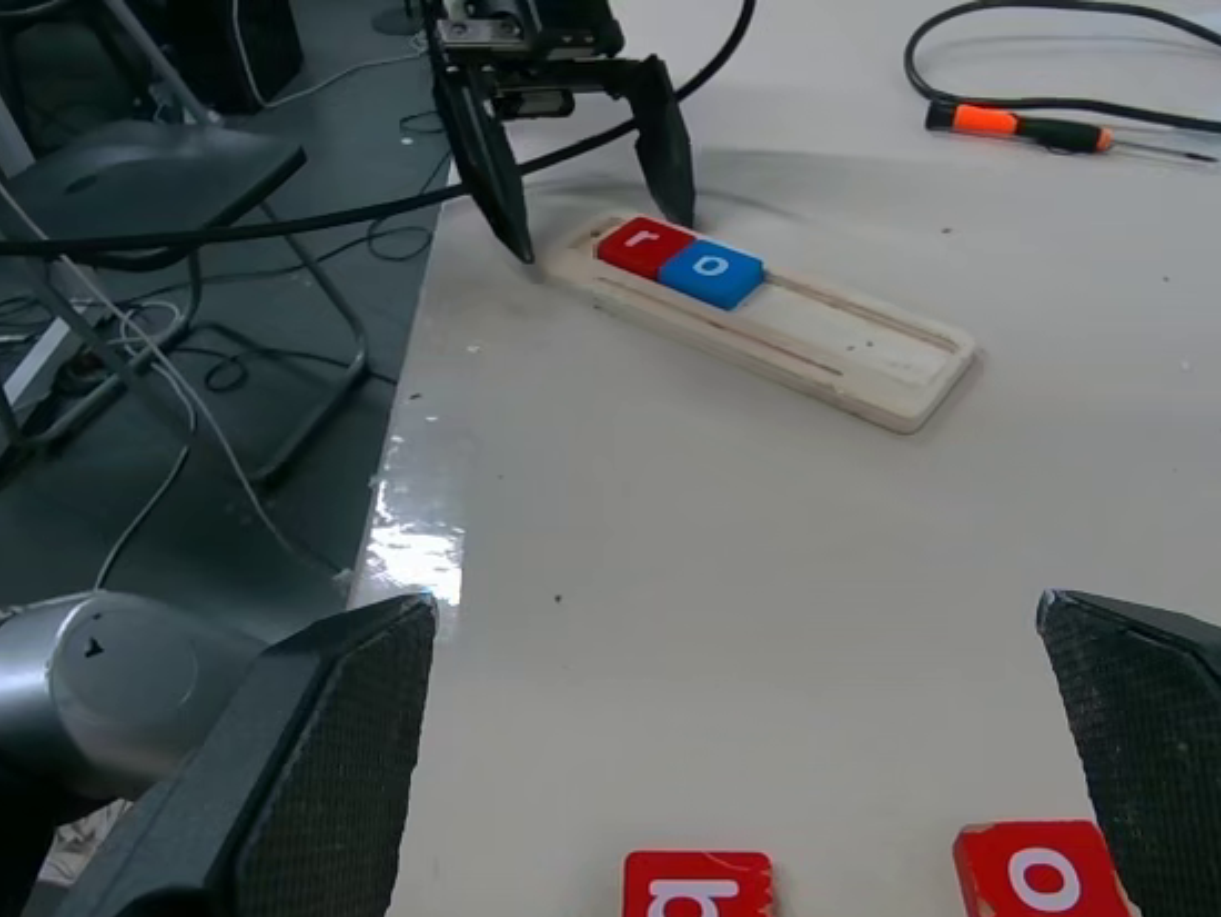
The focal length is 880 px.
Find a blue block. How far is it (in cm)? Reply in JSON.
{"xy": [707, 271], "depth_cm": 34.3}
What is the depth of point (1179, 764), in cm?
7.6
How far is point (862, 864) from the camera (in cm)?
18.5
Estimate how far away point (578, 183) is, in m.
0.417
